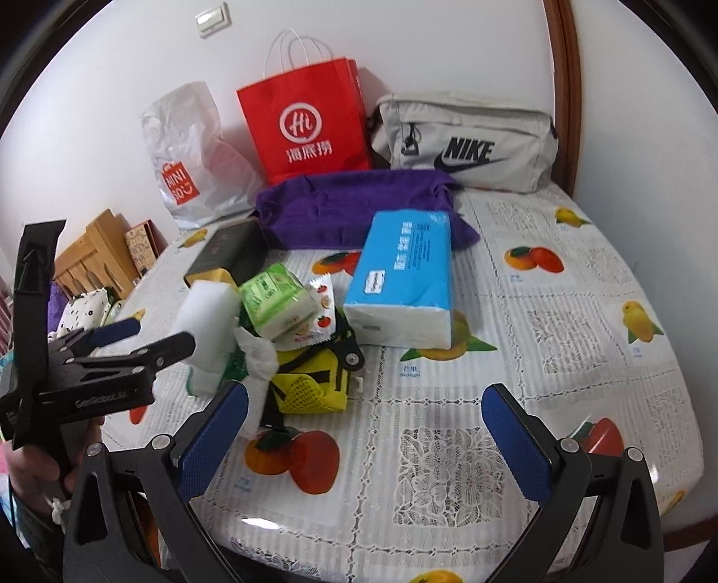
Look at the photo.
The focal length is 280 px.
Q: Is the surface at x=303, y=107 more than 90 centimetres from where the picture was taken? Return a boolean.
A: false
Q: is the surface at x=484, y=347 more distant from the lens than the surface at x=312, y=401
Return a boolean.
A: true
Q: Compare the depth of the surface at x=435, y=364 and the surface at x=224, y=245; which is closer to the camera?
A: the surface at x=435, y=364
